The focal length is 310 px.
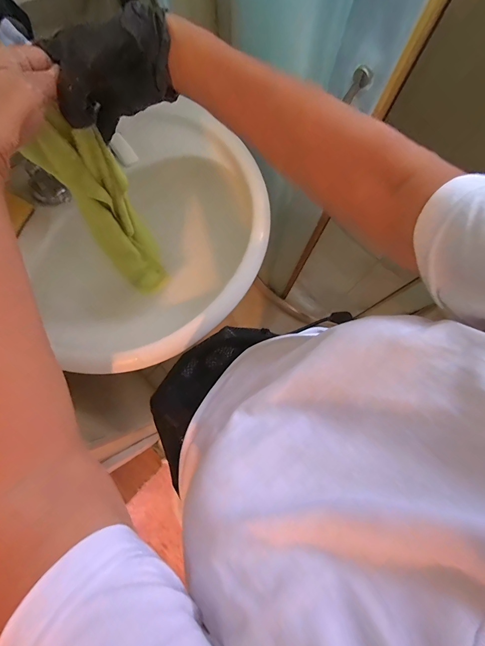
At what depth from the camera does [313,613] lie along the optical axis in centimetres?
13.8

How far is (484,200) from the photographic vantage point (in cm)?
20.1

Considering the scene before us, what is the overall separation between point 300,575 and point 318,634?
0.068ft

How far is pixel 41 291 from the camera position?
22.19 inches

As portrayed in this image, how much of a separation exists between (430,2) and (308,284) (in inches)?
42.58

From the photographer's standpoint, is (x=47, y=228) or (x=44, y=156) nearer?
(x=44, y=156)

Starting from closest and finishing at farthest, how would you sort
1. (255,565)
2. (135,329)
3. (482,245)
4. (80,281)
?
(255,565) → (482,245) → (80,281) → (135,329)

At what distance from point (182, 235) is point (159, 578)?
0.64 m

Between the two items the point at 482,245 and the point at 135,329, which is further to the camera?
the point at 135,329

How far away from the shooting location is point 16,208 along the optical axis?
51.8cm

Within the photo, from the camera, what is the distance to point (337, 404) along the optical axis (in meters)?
0.21

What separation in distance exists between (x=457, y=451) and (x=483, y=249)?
0.404ft

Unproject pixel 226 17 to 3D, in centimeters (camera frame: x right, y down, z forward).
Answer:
(-3.1, -58.5, 59.0)

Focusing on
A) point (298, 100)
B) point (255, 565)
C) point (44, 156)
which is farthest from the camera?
point (44, 156)

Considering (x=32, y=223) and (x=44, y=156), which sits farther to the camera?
(x=32, y=223)

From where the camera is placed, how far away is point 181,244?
2.312 ft

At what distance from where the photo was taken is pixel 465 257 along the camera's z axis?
0.667 feet

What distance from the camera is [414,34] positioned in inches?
13.77

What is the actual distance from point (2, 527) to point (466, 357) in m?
0.27

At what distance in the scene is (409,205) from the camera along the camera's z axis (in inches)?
9.86

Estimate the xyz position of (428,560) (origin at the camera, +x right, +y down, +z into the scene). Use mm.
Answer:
(81, 103, 138)

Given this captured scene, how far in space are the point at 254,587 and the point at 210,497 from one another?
0.06 m

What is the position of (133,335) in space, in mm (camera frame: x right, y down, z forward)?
(-230, 27, 663)
